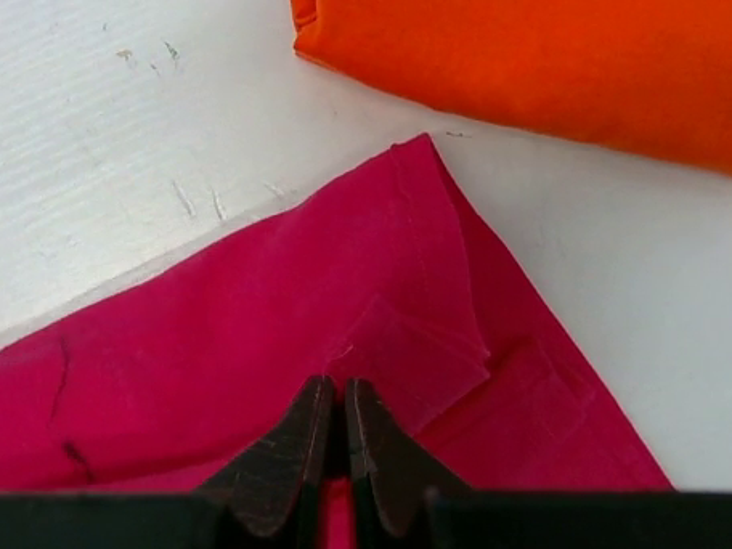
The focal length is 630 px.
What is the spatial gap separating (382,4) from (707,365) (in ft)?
0.56

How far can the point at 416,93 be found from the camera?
0.20 meters

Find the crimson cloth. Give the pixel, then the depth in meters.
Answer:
(233, 386), 0.205 meters

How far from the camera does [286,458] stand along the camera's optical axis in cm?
9.1

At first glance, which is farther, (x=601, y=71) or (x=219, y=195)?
(x=219, y=195)

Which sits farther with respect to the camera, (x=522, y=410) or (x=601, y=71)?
(x=522, y=410)

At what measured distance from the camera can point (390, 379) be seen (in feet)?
0.67

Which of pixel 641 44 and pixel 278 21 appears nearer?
pixel 641 44

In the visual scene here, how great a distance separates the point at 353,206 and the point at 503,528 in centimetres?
18.7

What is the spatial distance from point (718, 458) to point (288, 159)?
19.1 centimetres

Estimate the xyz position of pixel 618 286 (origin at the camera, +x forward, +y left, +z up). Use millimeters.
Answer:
(231, -91, -5)

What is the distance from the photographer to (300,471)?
87 millimetres

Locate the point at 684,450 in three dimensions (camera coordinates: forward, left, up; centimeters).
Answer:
(23.3, -11.7, -6.5)

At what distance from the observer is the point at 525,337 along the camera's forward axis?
22.2 cm

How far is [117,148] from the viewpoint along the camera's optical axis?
22.0cm

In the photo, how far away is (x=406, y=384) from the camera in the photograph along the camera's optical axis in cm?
20.7

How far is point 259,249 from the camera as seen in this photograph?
0.702ft

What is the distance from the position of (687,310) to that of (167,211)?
7.49 inches
